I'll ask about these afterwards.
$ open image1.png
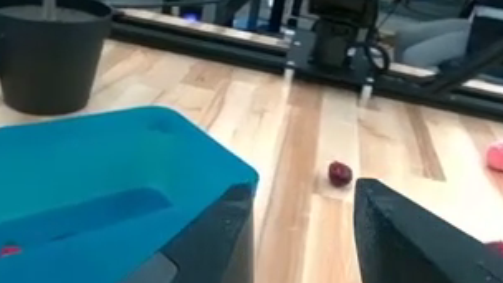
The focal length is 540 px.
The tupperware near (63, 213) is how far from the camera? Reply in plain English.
The estimated depth of the tupperware near (63, 213) from the camera is 15.2 inches.
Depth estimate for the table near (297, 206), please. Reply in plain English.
The distance from the camera to the table near (297, 206) is 18.1 inches.
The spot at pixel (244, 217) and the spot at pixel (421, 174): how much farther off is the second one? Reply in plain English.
Depth-wise, the spot at pixel (421, 174) exceeds the spot at pixel (244, 217) by 18.5 inches.
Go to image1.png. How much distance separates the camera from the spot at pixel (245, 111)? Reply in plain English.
The distance from the camera to the spot at pixel (245, 111) comes out to 24.4 inches.
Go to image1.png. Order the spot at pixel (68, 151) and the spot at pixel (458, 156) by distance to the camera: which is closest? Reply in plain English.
Checking the spot at pixel (68, 151) against the spot at pixel (458, 156), the one with less depth is the spot at pixel (68, 151).
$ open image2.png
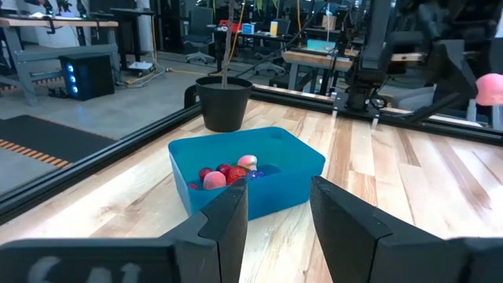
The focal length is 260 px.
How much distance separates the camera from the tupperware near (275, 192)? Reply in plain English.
The tupperware near (275, 192) lies at roughly 12.3 inches from the camera.
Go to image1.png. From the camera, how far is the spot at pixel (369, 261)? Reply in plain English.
Relative to the camera, the spot at pixel (369, 261) sits at a depth of 3.8 inches.
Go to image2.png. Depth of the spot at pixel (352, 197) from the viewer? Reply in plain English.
From where the picture was taken, the spot at pixel (352, 197) is about 3.3 inches away.
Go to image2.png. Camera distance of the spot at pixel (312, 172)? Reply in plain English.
The spot at pixel (312, 172) appears at a camera distance of 13.0 inches.
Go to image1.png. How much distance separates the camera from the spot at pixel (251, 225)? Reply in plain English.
The estimated depth of the spot at pixel (251, 225) from the camera is 3.6 inches.
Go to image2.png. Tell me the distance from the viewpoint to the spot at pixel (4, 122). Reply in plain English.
From where the picture was taken, the spot at pixel (4, 122) is about 93.1 inches away.
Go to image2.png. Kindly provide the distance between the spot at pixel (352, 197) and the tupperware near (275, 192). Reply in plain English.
The vector from the spot at pixel (352, 197) to the tupperware near (275, 192) has a length of 9.2 inches.
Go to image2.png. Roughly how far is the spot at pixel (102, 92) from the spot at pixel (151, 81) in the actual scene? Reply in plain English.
From the spot at pixel (102, 92) to the spot at pixel (151, 81) it is 36.9 inches.
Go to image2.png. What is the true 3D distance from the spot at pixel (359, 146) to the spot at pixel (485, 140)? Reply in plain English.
The actual distance between the spot at pixel (359, 146) and the spot at pixel (485, 140) is close to 14.6 inches.
